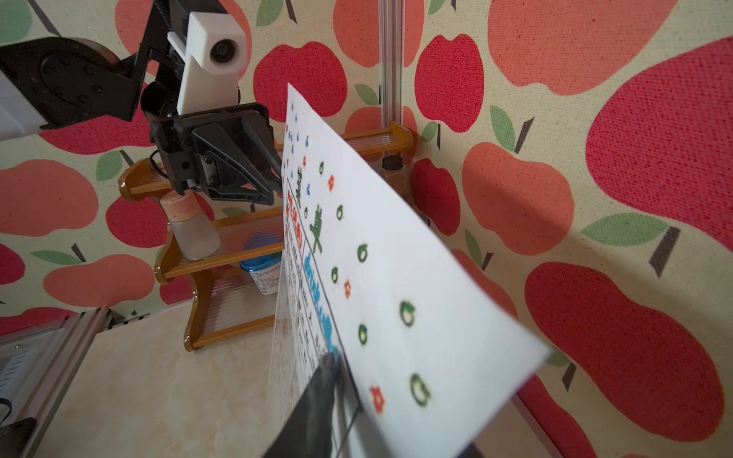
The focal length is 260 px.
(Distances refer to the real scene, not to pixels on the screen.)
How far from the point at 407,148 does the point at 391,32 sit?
0.222 meters

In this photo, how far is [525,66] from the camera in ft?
1.011

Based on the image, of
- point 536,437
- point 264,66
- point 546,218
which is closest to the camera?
point 546,218

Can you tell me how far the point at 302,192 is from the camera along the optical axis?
0.147m

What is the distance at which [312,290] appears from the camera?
130 millimetres

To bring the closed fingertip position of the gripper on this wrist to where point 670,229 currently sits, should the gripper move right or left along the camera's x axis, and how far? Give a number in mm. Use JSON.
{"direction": "right", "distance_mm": 262}

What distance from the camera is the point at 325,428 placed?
2.78 inches

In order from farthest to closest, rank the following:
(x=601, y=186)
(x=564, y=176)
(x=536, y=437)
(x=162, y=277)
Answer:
(x=162, y=277), (x=536, y=437), (x=564, y=176), (x=601, y=186)

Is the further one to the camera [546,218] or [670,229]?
[546,218]

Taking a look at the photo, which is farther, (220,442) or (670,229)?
(220,442)

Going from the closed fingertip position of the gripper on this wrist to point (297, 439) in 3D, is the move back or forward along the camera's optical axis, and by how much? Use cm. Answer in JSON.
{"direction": "back", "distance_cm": 3.5}

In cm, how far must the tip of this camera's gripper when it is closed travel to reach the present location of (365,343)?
1.7

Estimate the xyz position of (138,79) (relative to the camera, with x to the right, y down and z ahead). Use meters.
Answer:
(-0.195, -0.112, 0.217)

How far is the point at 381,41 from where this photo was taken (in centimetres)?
52.4

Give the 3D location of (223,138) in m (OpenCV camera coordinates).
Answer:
(-0.113, -0.060, 0.200)

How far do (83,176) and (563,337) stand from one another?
817 millimetres

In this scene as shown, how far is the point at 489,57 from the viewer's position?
0.353m

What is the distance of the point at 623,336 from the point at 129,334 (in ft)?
2.710

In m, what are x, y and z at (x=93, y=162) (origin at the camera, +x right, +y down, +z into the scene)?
(-0.497, -0.098, 0.462)

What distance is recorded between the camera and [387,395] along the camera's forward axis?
0.073m

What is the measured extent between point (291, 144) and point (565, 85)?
11.60 inches

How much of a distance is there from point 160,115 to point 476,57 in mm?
399

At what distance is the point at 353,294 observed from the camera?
0.304ft

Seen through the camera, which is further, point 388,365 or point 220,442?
point 220,442

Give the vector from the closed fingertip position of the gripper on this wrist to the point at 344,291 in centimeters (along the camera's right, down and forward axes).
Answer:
(-1.0, -2.6, 0.4)

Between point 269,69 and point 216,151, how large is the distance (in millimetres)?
361

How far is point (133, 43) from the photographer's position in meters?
0.400
